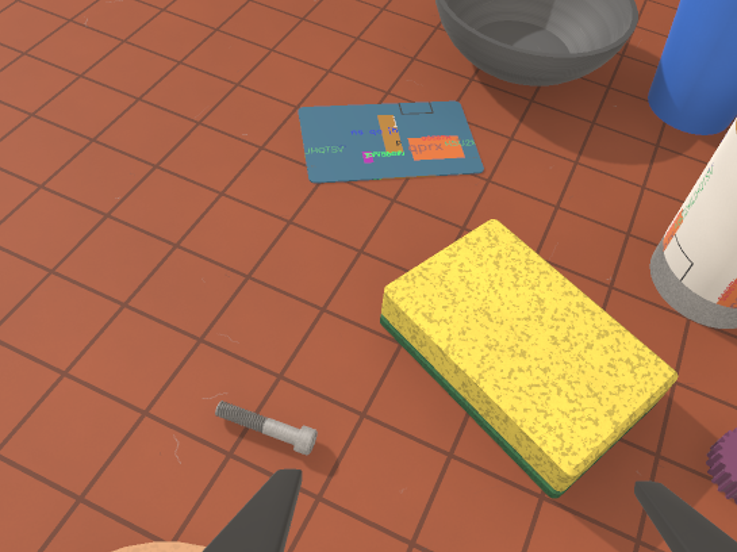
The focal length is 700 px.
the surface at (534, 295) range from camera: 270 mm
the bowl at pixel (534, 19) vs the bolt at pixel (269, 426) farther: The bowl
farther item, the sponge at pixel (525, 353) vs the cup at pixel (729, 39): The cup
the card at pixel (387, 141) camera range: 352 mm
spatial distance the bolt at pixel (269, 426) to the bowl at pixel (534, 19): 300 mm
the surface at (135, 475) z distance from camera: 241 mm
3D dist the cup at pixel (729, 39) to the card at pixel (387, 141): 168 mm
